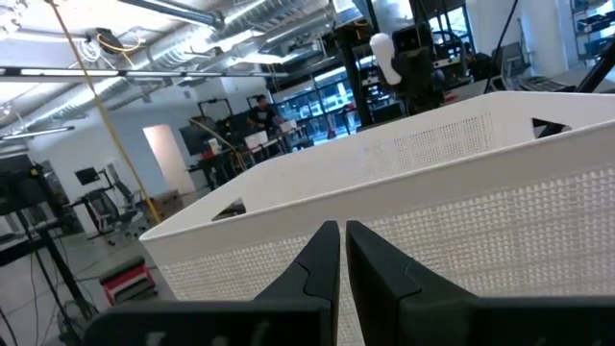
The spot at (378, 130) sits 0.46m from the camera.
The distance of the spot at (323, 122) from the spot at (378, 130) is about 5.20m.
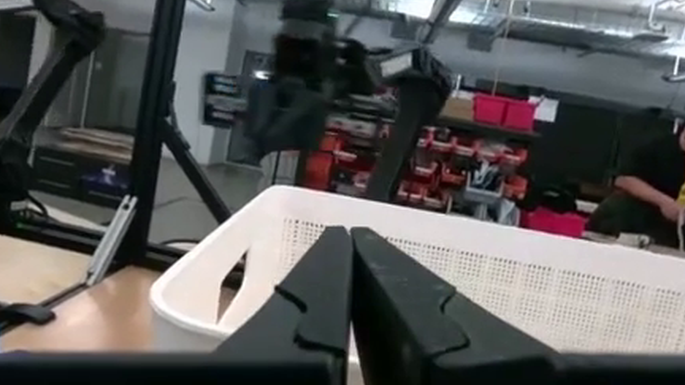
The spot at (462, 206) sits 2.26m from the camera.
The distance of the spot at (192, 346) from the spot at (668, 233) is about 2.91m.
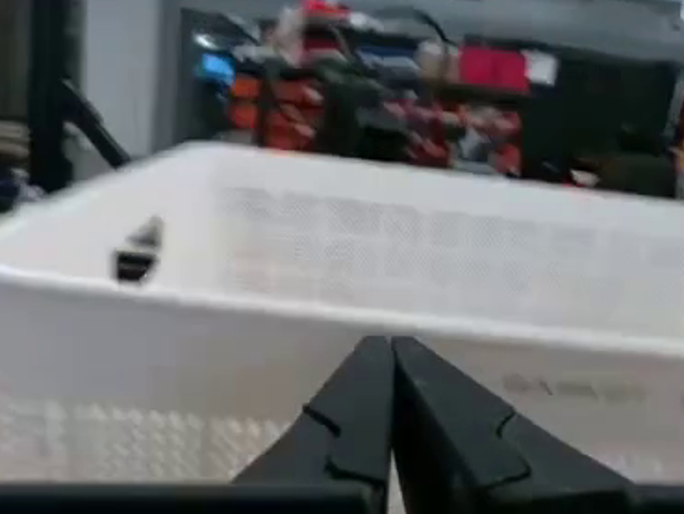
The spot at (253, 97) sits 2.66m from the camera.
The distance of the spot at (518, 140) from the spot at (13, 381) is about 2.23m.
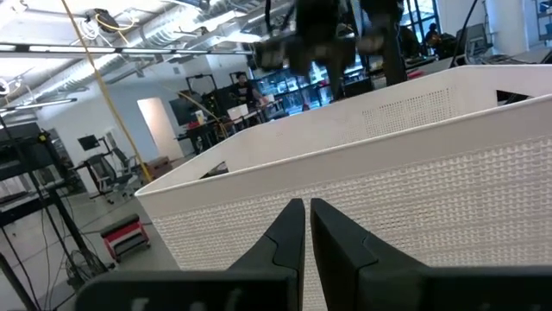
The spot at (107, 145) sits 5.25m from the camera.
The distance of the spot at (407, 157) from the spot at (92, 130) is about 6.13m.
